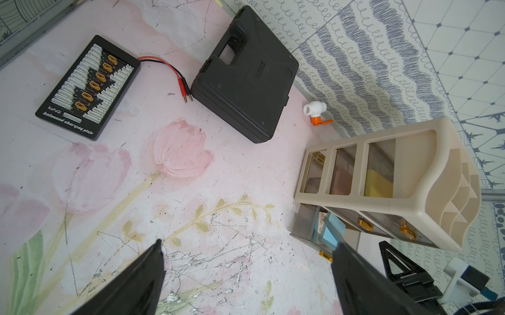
(1) What three-part shift, in the hand's frame, reaches the black charging board near (83, 100)?
Solution: 242 millimetres to the left, 36 millimetres up, 201 millimetres forward
(2) Before grasping the black case near (242, 90), should you move the gripper right? Reply YES or NO.
Solution: NO
(3) What's the approach distance from the fingertips to the black case near (242, 90)?
Solution: 303 millimetres
